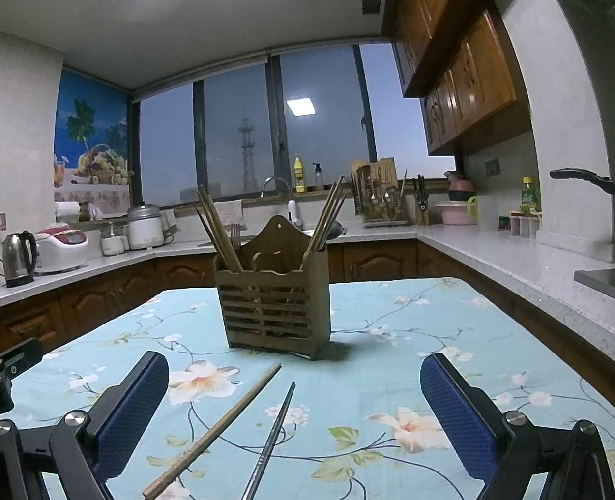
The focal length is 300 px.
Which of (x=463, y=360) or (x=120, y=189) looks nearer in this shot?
(x=463, y=360)

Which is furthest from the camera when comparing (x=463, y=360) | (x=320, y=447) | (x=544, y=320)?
(x=544, y=320)

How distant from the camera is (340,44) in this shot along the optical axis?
194.4 centimetres

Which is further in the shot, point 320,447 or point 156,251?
point 156,251

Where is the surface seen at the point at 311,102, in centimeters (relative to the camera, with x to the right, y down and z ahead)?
(3.9, -109.8, 207.8)

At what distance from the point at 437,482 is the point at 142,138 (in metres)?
2.875

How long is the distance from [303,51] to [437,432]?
2.521 m

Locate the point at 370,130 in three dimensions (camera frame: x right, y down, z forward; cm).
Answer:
(45.7, -85.5, 202.1)

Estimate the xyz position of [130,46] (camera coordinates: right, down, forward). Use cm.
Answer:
(-124.2, -150.1, 153.8)

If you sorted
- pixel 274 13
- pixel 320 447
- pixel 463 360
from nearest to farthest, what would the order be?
pixel 320 447 < pixel 463 360 < pixel 274 13

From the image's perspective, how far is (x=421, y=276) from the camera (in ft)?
4.363

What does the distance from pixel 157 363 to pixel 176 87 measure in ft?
9.027

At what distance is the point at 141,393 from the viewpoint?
0.259ft

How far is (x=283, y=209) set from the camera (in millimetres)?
2006

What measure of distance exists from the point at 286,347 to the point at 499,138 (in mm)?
1501

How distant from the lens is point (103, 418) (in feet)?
0.196

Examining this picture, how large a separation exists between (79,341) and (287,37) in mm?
2319

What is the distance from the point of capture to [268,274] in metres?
0.378

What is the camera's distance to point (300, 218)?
1.964 meters

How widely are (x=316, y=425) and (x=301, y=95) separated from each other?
2.272 meters

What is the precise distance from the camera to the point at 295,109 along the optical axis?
2100 mm

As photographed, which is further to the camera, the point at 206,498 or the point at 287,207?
the point at 287,207

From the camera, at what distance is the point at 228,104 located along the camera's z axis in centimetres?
216.7
